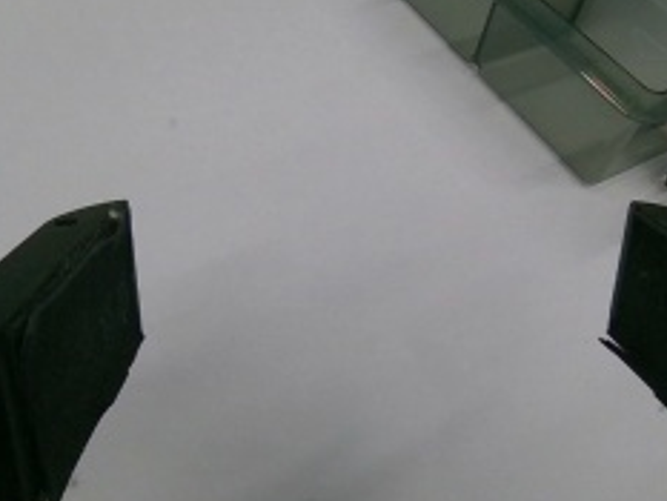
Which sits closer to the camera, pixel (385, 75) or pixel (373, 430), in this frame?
pixel (373, 430)
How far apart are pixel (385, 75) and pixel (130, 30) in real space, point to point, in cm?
9.3
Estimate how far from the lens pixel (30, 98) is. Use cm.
19.8
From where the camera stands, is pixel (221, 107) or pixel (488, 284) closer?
pixel (488, 284)
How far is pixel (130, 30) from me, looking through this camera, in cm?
22.3
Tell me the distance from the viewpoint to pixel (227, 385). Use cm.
15.3
